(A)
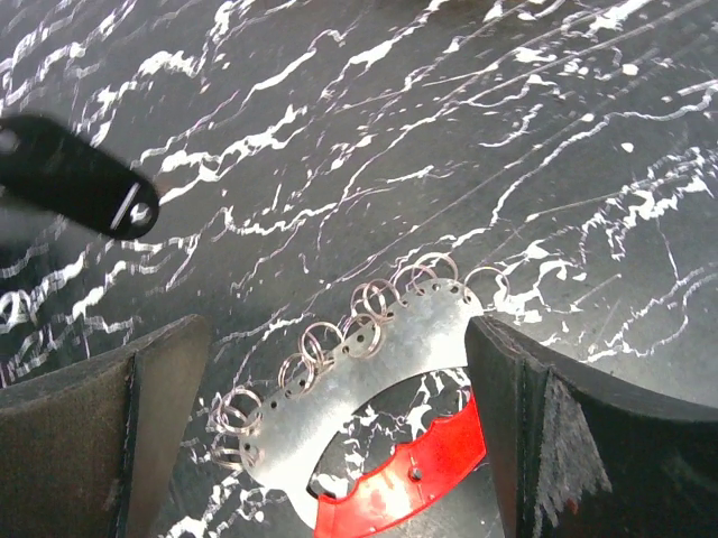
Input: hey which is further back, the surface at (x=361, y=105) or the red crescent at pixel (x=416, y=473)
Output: the surface at (x=361, y=105)
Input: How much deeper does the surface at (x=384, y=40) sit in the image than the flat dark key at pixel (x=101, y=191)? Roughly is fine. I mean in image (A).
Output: 17 cm
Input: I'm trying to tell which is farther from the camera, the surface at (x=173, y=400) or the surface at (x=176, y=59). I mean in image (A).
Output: the surface at (x=176, y=59)
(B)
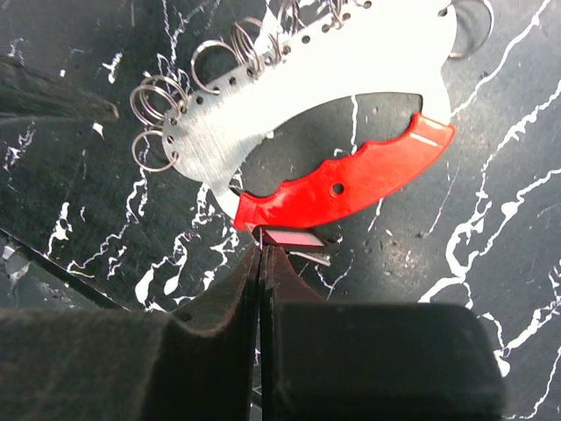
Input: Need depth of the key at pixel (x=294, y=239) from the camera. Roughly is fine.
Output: 17 cm
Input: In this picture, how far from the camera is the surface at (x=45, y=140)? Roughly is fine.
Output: 20 cm
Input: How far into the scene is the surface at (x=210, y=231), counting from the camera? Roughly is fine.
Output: 20 cm
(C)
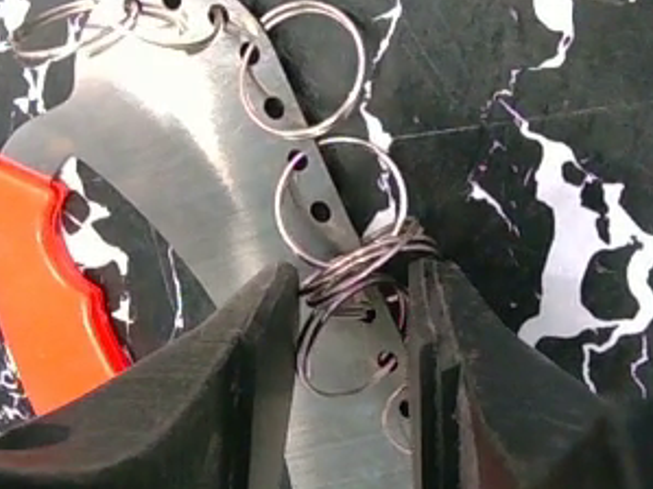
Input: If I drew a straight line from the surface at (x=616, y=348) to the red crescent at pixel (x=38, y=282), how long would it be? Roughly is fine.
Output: 12 cm
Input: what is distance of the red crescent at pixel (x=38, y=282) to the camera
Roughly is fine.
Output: 18 cm
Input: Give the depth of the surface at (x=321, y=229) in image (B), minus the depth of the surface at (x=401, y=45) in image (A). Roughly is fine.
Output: -11 cm
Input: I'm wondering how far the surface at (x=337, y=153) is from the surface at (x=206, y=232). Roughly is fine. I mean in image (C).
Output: 3 cm
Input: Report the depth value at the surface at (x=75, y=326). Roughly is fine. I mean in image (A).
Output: 30 cm
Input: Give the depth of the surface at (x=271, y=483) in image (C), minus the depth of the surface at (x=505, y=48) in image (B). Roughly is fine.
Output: -3 cm
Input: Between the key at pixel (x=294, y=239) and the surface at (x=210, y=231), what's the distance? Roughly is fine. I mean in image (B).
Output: 5 cm
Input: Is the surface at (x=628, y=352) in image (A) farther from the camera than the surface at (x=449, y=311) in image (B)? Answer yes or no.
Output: yes
